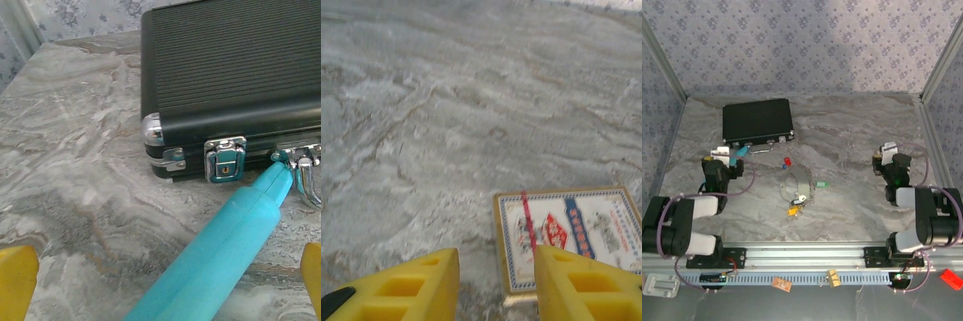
Give the horizontal offset in the image from the fingertips to the flat printed card box @ (574, 231). Round it. 4cm to the right.
how far is the flat printed card box @ (574, 231) in front of gripper along the direction its pointing
Round it. 5cm.
